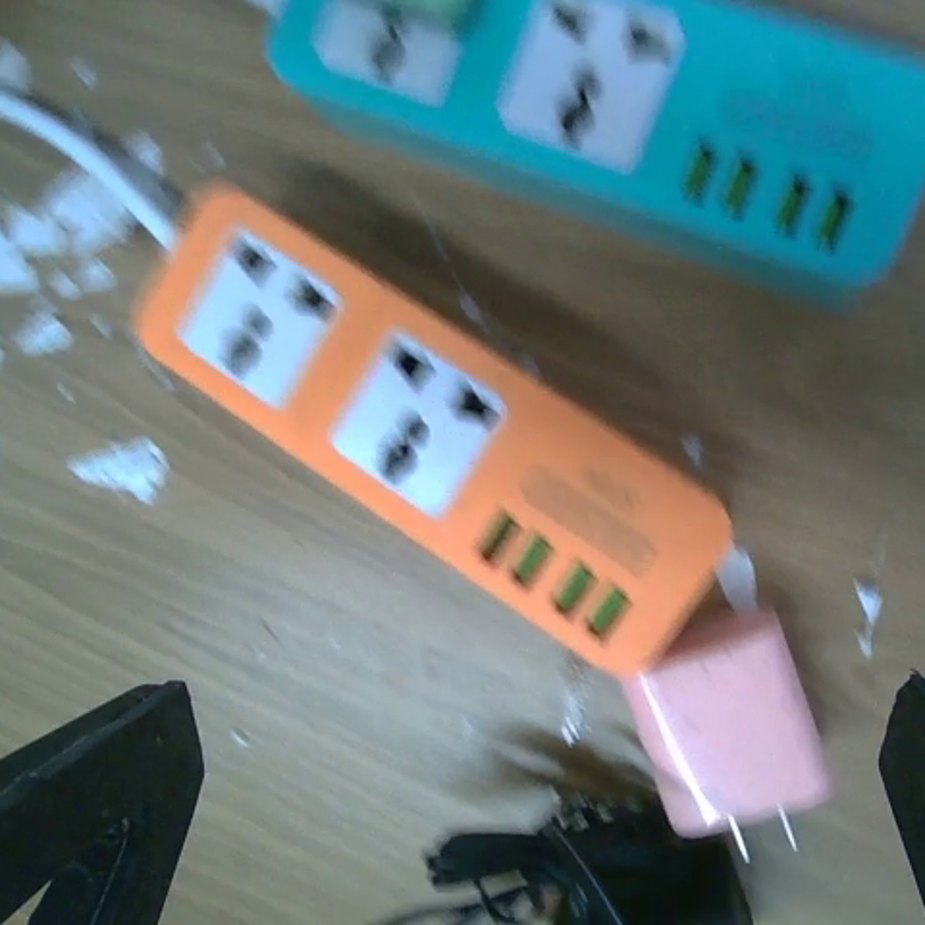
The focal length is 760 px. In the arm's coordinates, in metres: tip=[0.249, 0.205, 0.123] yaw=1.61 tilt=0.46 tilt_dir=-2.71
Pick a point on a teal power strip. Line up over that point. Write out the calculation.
Teal power strip: pixel (766, 143)
Spot straight below the gripper: (611, 592)
Gap right in the picture: about 0.035 m
Gap up in the picture: about 0.101 m
Picture right, in the arm's axes = (cos(yaw), sin(yaw)) = (cos(1.61), sin(1.61)) = (-0.039, 0.999)
Picture up, in the arm's axes = (-sin(yaw), cos(yaw)) = (-0.999, -0.039)
Move = gap right * picture right + gap up * picture up = 0.035 * (-0.039, 0.999) + 0.101 * (-0.999, -0.039) = (-0.102, 0.031) m
Target = tip + move = (0.249, 0.205) + (-0.102, 0.031) = (0.147, 0.236) m
Length of the move = sqrt((-0.102)^2 + 0.031^2) = 0.107 m
Lined up to begin with (within 0.02 m)? 0.107 >= 0.02, so no
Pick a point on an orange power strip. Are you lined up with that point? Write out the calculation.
Orange power strip: pixel (552, 511)
Spot straight below the gripper: (611, 592)
Gap right in the picture: about -0.014 m
Gap up in the picture: about 0.020 m
Picture right, in the arm's axes = (cos(yaw), sin(yaw)) = (cos(1.61), sin(1.61)) = (-0.039, 0.999)
Picture up, in the arm's axes = (-sin(yaw), cos(yaw)) = (-0.999, -0.039)
Move = gap right * picture right + gap up * picture up = -0.014 * (-0.039, 0.999) + 0.020 * (-0.999, -0.039) = (-0.019, -0.015) m
Target = tip + move = (0.249, 0.205) + (-0.019, -0.015) = (0.230, 0.190) m
Length of the move = sqrt((-0.019)^2 + (-0.015)^2) = 0.024 m
Lined up (within 0.02 m)? 0.024 >= 0.02, so no
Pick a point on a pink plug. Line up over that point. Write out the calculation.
Pink plug: pixel (719, 708)
Spot straight below the gripper: (611, 592)
Gap right in the picture: about 0.025 m
Gap up in the picture: about -0.028 m
Picture right, in the arm's axes = (cos(yaw), sin(yaw)) = (cos(1.61), sin(1.61)) = (-0.039, 0.999)
Picture up, in the arm's axes = (-sin(yaw), cos(yaw)) = (-0.999, -0.039)
Move = gap right * picture right + gap up * picture up = 0.025 * (-0.039, 0.999) + (-0.028) * (-0.999, -0.039) = (0.027, 0.026) m
Target = tip + move = (0.249, 0.205) + (0.027, 0.026) = (0.276, 0.231) m
Length of the move = sqrt(0.027^2 + 0.026^2) = 0.037 m
Lined up to begin with (within 0.02 m)? 0.037 >= 0.02, so no
